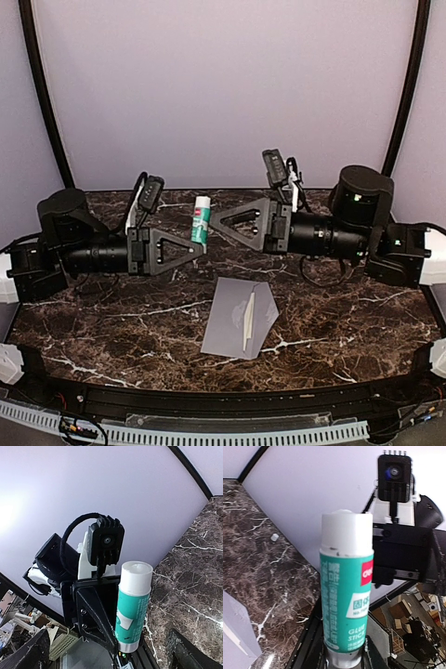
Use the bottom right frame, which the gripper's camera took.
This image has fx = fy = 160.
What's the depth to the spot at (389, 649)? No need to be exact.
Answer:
Roughly 76 cm from the viewpoint.
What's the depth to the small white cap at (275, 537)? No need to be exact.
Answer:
Roughly 62 cm from the viewpoint.
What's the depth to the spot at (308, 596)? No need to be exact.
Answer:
Roughly 59 cm from the viewpoint.
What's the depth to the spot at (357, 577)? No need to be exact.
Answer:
Roughly 7 cm from the viewpoint.
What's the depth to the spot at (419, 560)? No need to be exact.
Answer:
Roughly 15 cm from the viewpoint.
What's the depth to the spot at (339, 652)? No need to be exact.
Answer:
Roughly 8 cm from the viewpoint.
